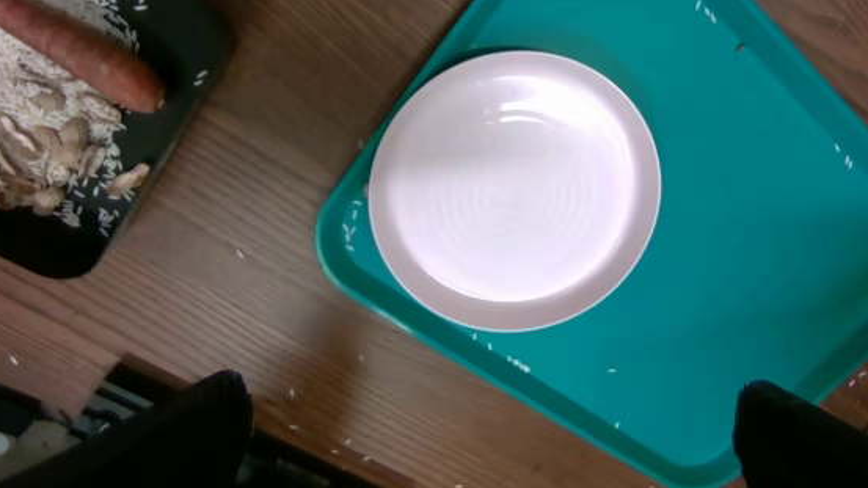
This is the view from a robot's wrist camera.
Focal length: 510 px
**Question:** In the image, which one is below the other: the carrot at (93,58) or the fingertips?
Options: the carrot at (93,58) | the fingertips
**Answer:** the fingertips

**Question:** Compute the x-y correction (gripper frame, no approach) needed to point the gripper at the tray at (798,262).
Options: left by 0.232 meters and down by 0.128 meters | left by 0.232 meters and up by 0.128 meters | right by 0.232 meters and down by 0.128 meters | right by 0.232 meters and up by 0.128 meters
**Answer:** right by 0.232 meters and down by 0.128 meters

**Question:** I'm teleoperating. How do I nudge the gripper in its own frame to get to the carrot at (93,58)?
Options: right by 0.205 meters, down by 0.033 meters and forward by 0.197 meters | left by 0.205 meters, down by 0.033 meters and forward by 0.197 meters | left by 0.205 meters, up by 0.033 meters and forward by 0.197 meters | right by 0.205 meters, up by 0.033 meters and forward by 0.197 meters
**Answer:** left by 0.205 meters, up by 0.033 meters and forward by 0.197 meters

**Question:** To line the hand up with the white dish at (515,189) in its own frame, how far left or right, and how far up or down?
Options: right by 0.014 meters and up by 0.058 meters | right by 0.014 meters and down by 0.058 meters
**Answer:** right by 0.014 meters and down by 0.058 meters

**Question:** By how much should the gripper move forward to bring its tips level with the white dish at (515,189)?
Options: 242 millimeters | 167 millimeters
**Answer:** 242 millimeters

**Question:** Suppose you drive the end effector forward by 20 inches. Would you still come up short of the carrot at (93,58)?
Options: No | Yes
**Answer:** No

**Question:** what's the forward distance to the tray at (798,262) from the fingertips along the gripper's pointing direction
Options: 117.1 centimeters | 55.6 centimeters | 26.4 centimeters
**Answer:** 26.4 centimeters

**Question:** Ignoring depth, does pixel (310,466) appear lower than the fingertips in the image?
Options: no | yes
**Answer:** yes

